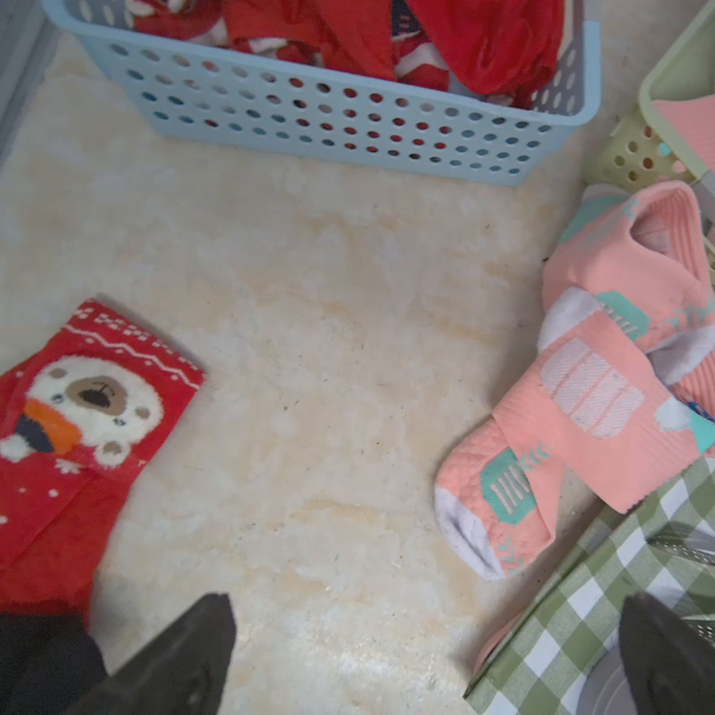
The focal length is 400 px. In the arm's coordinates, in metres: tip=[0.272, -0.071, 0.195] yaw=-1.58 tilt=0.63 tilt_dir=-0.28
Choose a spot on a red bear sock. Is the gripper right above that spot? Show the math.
Red bear sock: pixel (56, 432)
Spot straight below the gripper: (362, 495)
Offset right in the picture ≈ -0.170 m
Offset up in the picture ≈ 0.040 m
Picture right, in the arm's axes = (cos(yaw), sin(yaw)) = (cos(-1.58), sin(-1.58)) = (-0.009, -1.000)
Picture up, in the arm's axes = (-sin(yaw), cos(yaw)) = (1.000, -0.009)
Move = offset right · picture right + offset up · picture up = -0.170 · (-0.009, -1.000) + 0.040 · (1.000, -0.009) = (0.042, 0.170) m
Target = tip + move = (0.272, -0.071) + (0.042, 0.170) = (0.314, 0.099) m
Distance to move = √(0.042² + 0.170²) = 0.175 m
Lined up (within 0.02 m)? 0.175 ≥ 0.02, so no
